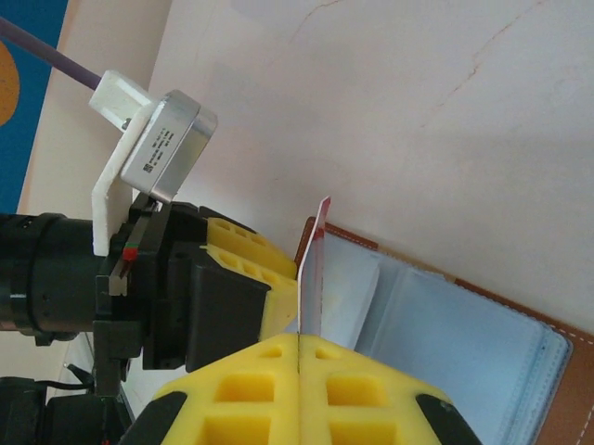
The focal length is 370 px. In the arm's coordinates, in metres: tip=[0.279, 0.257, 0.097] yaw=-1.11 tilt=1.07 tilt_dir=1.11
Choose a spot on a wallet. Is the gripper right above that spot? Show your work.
Wallet: pixel (514, 368)
Spot straight below the gripper: (454, 348)
Error right in the image: about 0.021 m
Error up in the image: about -0.006 m
Image right, in the arm's axes = (cos(yaw), sin(yaw)) = (cos(-1.11), sin(-1.11)) = (0.445, -0.896)
Image up, in the arm's axes = (-sin(yaw), cos(yaw)) = (0.896, 0.445)
Move = error right * image right + error up * image up = 0.021 * (0.445, -0.896) + (-0.006) * (0.896, 0.445) = (0.004, -0.021) m
Goal = tip + move = (0.279, 0.257) + (0.004, -0.021) = (0.283, 0.236) m
Distance to move = sqrt(0.004^2 + (-0.021)^2) = 0.021 m
Lined up (within 0.02 m)? 0.021 >= 0.02, so no
